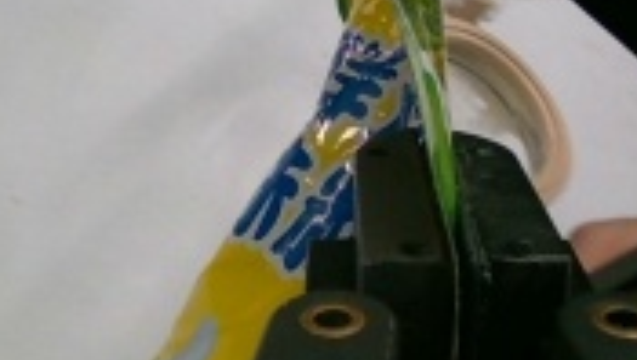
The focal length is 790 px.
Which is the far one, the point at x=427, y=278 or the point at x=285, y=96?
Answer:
The point at x=285, y=96
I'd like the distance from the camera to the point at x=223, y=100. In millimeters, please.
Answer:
339 millimeters
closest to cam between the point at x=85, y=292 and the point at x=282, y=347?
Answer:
The point at x=282, y=347
